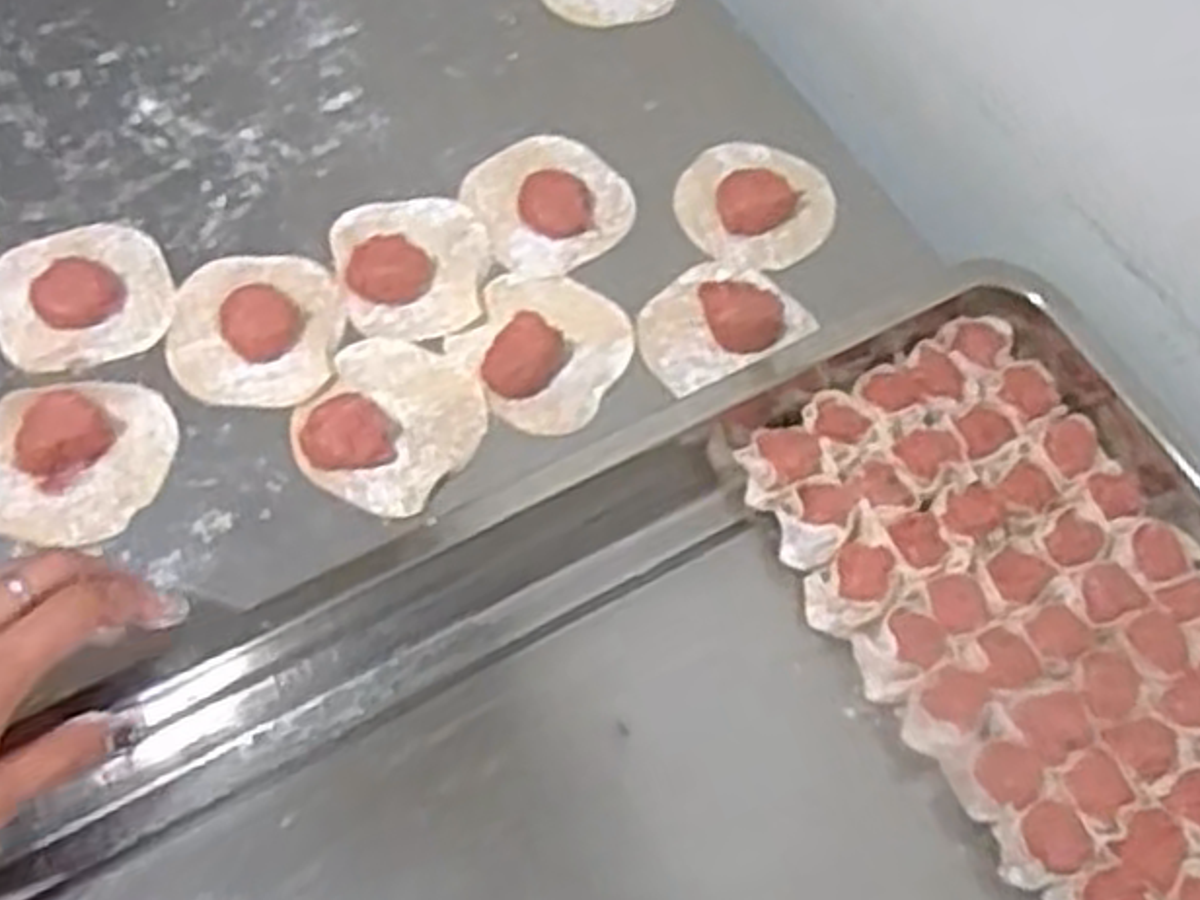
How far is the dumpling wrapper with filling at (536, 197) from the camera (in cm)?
69.3
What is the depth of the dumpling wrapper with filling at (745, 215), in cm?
70.2
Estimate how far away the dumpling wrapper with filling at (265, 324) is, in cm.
63.6
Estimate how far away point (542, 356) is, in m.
0.632
